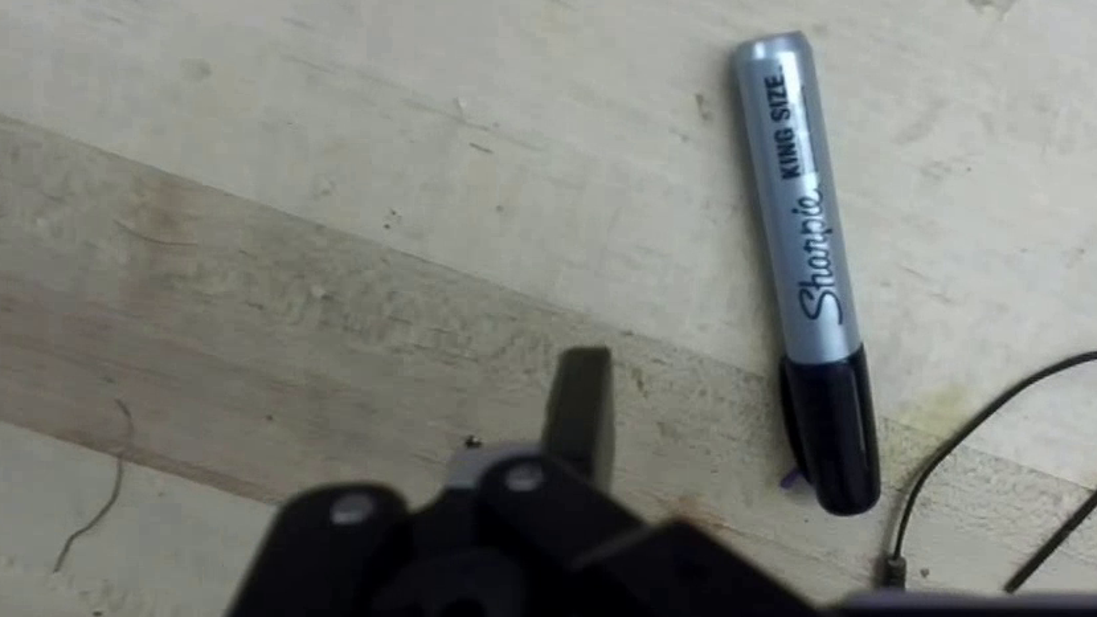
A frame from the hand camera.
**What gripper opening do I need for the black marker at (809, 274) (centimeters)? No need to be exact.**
2cm

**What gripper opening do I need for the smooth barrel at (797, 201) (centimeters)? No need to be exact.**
2cm

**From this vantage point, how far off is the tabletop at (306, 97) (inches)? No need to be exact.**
11in

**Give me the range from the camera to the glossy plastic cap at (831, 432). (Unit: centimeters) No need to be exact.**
28cm

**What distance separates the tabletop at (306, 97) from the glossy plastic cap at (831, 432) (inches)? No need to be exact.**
7in

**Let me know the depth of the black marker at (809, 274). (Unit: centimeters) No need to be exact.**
26cm

